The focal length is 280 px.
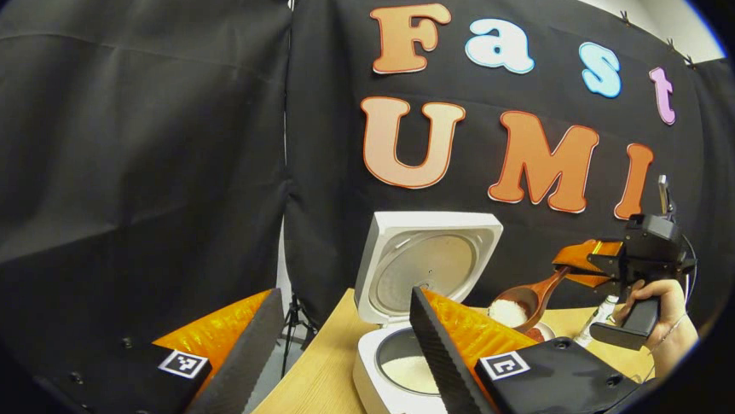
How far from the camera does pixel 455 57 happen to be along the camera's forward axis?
692mm

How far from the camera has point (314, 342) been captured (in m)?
0.575

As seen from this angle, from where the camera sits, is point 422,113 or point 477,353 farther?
point 422,113

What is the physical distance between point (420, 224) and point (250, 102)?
66.6cm

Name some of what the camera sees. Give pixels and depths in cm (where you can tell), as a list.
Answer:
- wooden spoon (523, 301)
- open rice cooker (408, 350): 49.6 cm

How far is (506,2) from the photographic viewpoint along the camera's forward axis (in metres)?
0.570

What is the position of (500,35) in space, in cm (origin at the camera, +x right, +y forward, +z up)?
(43.5, 61.5, 58.7)

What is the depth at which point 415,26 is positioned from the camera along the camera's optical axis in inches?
27.75

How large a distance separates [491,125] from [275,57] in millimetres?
761

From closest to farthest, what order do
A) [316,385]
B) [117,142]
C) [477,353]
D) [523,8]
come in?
[477,353]
[117,142]
[316,385]
[523,8]

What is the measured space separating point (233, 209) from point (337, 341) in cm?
49.4

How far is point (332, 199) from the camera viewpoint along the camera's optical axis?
0.988m

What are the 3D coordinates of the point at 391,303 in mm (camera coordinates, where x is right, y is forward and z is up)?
(44, 452, -193)

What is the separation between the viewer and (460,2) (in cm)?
61.9

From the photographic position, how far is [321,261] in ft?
3.485

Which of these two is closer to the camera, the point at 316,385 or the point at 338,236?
the point at 316,385

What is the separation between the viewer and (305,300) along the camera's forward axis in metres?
1.116

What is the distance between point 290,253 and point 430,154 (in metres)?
0.690
